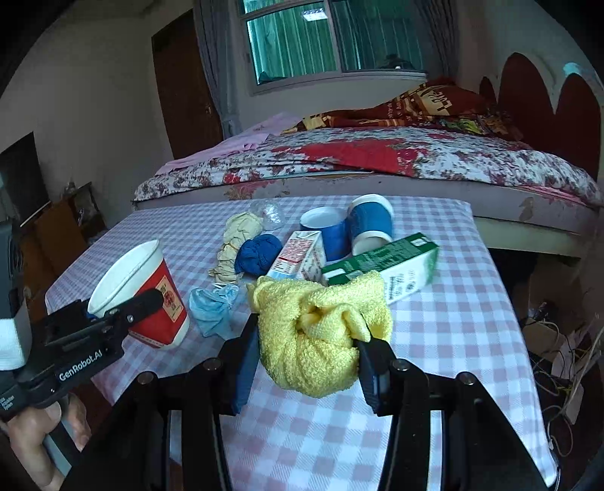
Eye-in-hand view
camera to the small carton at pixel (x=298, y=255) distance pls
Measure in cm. 26.3 cm.
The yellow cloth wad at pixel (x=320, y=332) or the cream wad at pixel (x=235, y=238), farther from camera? The cream wad.
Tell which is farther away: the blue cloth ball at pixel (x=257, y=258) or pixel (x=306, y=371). The blue cloth ball at pixel (x=257, y=258).
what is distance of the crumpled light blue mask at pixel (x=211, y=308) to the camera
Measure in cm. 24.5 cm.
